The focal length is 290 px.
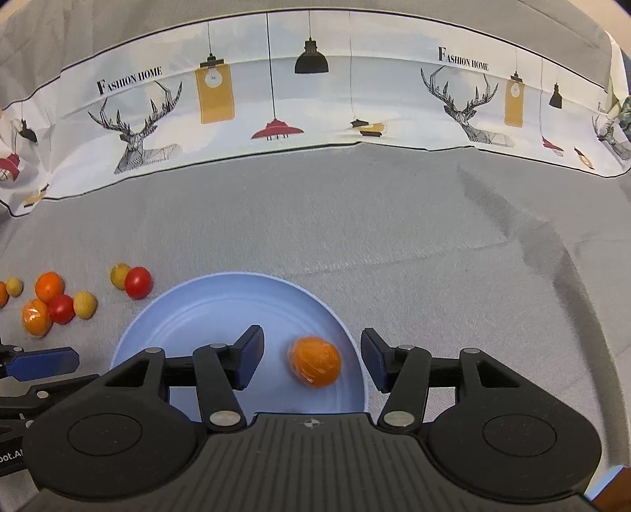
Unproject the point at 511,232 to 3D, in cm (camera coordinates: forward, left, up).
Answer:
(31.0, -25.1, 4.0)

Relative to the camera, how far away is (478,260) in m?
0.29

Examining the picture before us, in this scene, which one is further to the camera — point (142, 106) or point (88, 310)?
point (142, 106)

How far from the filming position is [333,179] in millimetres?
363

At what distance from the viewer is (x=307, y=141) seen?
0.41 meters

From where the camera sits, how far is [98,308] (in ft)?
0.83

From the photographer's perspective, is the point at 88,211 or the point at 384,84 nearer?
the point at 88,211

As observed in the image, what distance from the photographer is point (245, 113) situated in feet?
1.51

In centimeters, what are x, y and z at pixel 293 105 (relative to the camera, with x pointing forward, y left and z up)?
(46.4, 3.4, 27.8)

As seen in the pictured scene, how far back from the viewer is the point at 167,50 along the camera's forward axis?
0.36 m

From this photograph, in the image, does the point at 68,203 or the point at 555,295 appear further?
the point at 68,203

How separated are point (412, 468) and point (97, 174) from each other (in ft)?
1.83

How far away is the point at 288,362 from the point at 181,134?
1.391ft

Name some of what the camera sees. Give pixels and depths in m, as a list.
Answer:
- blue plate [205, 311]: 0.247 m
- orange [316, 366]: 0.195 m

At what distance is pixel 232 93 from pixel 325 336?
44.0 cm

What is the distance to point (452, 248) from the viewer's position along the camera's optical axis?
0.30 m

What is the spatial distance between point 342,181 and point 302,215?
7.8 centimetres

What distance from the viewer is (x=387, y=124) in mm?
432
